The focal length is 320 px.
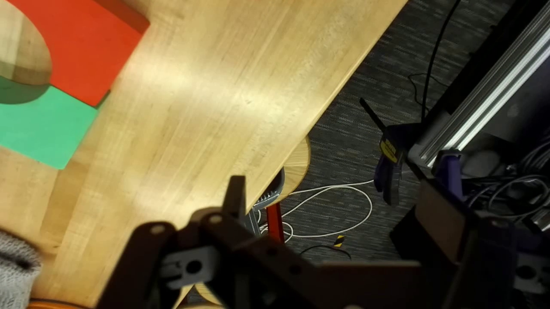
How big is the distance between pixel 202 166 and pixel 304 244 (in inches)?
61.82

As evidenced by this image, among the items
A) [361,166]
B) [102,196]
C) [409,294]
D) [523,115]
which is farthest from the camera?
[361,166]

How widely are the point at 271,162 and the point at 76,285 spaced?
0.32 metres

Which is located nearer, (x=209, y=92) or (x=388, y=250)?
(x=209, y=92)

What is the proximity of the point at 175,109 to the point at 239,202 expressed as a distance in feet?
0.65

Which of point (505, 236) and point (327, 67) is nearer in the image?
point (505, 236)

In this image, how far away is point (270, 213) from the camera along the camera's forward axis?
4.105 ft

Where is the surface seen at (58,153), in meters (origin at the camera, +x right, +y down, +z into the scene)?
(-0.191, -0.001, 0.277)

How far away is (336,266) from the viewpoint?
9.4 centimetres

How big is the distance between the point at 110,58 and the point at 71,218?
219mm

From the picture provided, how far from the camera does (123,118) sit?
29.6cm

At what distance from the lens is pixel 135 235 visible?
0.333 feet

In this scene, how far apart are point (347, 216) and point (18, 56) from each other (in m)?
1.63

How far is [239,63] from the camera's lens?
28.0cm

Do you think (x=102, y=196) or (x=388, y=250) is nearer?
(x=102, y=196)

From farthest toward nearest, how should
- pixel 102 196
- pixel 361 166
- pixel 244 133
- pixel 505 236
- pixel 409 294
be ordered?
pixel 361 166 > pixel 102 196 > pixel 244 133 > pixel 505 236 > pixel 409 294

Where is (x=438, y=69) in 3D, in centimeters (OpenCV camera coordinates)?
(68.3, -35.7, 132.2)

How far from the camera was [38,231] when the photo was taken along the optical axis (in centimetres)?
36.3

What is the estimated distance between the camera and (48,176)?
322 millimetres

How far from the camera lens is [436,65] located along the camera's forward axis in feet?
4.30

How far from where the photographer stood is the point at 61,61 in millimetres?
229

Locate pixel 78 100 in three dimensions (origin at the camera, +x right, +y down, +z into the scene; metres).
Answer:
(-0.157, -0.043, 0.251)

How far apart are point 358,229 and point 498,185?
140.0 cm
